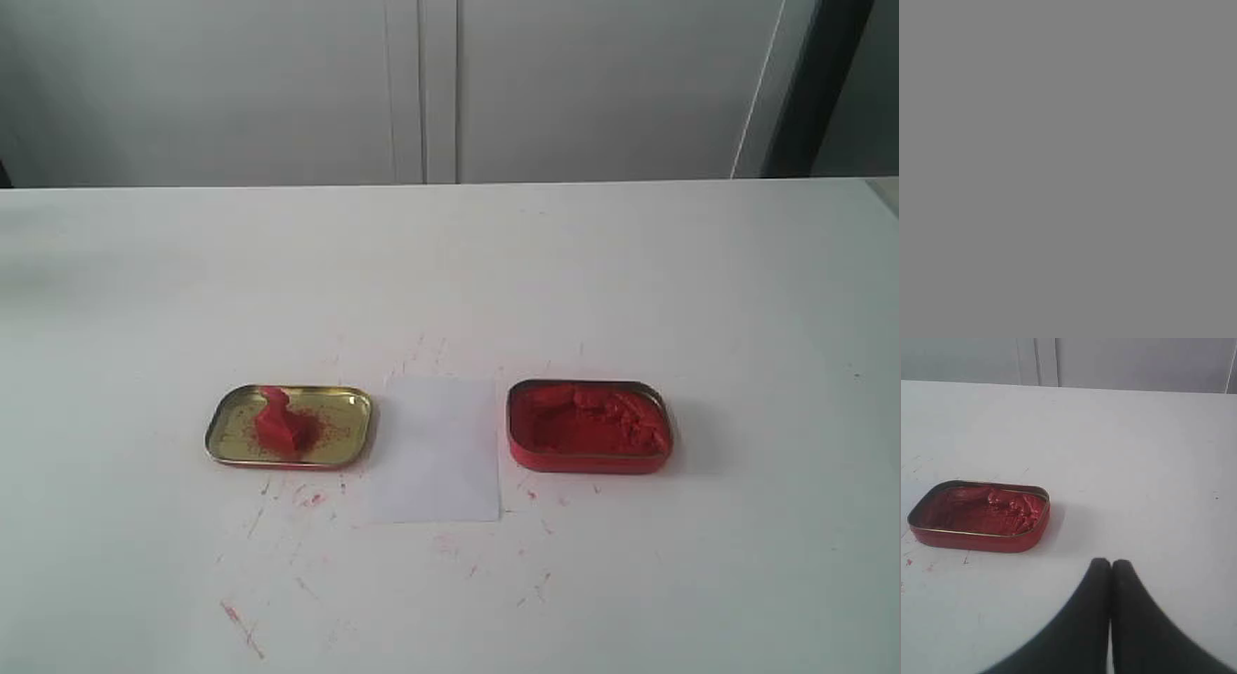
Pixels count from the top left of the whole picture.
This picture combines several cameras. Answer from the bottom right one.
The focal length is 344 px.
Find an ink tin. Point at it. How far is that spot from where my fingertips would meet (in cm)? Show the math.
Where the fingertips would meet: pixel (1109, 583), depth ≈ 12.0 cm
Ink tin: pixel (980, 515), depth ≈ 35.9 cm
Ahead = object depth − fingertip depth = 35.9 − 12.0 = 23.9 cm
Right of the fingertips ≈ -13.5 cm
Down from the fingertips ≈ -0.8 cm
Distance = √(ahead² + right² + down²) = √(23.9² + (-13.5)² + (-0.8)²) = 27.5 cm
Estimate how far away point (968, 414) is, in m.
0.580
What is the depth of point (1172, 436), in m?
0.525
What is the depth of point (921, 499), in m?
0.357
